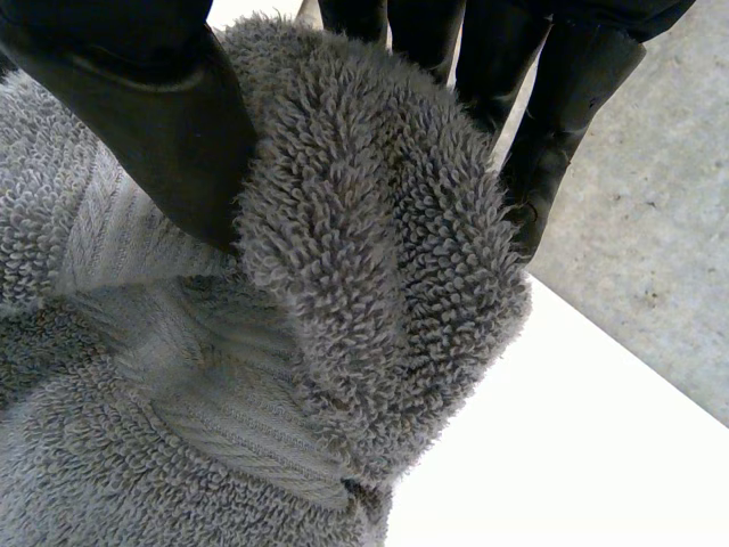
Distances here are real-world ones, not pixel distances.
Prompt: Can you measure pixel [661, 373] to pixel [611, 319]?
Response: 8.8 cm.

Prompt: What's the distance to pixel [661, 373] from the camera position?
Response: 57.5 cm.

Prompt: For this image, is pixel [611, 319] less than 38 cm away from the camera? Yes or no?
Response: No.

